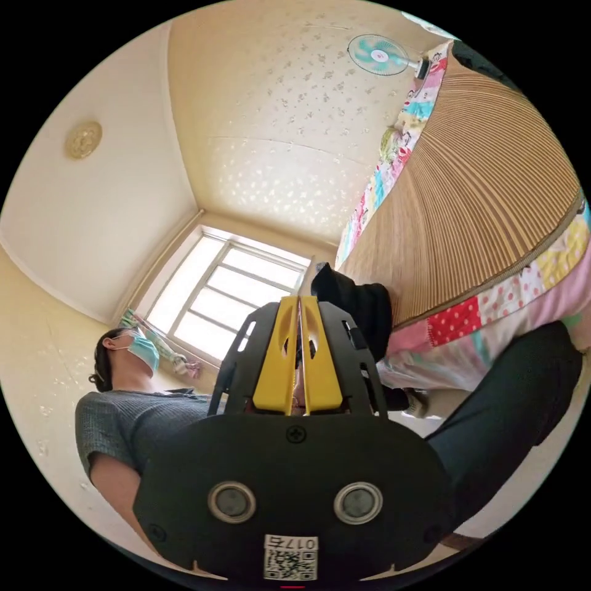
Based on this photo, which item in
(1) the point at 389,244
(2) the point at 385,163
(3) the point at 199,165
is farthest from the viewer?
(3) the point at 199,165

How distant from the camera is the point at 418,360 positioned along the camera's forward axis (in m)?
0.308

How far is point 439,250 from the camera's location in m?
0.298

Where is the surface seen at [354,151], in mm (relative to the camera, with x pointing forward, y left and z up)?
(1170, -533, 1367)

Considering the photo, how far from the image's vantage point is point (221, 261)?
100.28 inches

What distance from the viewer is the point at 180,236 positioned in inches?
92.88

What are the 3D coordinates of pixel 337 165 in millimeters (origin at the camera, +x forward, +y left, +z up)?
(1365, -405, 1334)

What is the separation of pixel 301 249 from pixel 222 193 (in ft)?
4.821

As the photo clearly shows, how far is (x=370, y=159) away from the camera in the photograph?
1.181 m

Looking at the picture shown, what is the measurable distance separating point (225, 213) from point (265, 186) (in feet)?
3.349

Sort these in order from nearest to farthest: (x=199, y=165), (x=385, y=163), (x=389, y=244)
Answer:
(x=389, y=244) < (x=385, y=163) < (x=199, y=165)

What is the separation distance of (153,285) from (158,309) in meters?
0.382

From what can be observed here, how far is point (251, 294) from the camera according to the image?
2.376 metres

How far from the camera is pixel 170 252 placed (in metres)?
2.262

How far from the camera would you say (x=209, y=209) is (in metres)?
2.487

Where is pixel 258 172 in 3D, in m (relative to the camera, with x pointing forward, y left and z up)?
(1.685, 0.445, 1.524)

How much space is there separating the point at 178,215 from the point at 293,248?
2.029m

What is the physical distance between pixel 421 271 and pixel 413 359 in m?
0.210

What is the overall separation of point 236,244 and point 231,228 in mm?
277

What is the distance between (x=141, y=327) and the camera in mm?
1702

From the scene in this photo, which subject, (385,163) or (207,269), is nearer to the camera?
(385,163)

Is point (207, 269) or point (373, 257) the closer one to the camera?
point (373, 257)

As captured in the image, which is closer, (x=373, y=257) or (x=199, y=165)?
(x=373, y=257)
